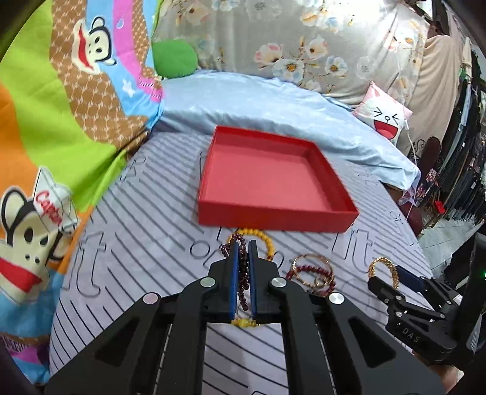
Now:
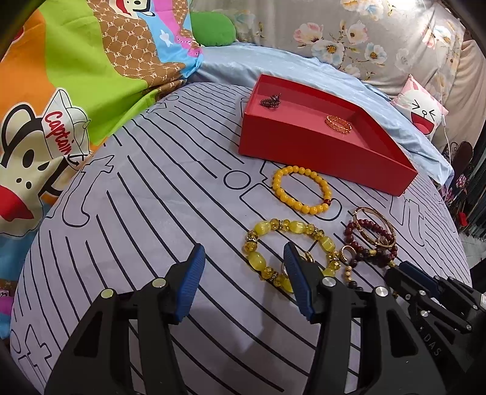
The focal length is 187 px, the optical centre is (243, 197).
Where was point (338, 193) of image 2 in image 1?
[281, 245]
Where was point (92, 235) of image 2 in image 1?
[106, 302]
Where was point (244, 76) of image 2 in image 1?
[204, 120]
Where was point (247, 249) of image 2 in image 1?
hidden
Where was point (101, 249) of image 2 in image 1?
[116, 312]
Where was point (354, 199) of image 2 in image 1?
[296, 248]
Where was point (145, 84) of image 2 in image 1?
[114, 149]
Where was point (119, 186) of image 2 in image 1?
[115, 263]
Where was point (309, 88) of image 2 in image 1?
[263, 134]
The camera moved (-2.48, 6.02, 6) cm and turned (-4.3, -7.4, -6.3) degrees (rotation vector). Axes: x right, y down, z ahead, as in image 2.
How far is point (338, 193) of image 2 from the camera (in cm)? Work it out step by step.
Same point in image 1: (281, 245)
Lens distortion: too large to triangulate
Estimated depth ≈ 18.7 cm
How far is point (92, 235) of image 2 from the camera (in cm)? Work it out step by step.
Same point in image 1: (106, 302)
Lens distortion: too large to triangulate
Estimated depth ≈ 11.1 cm
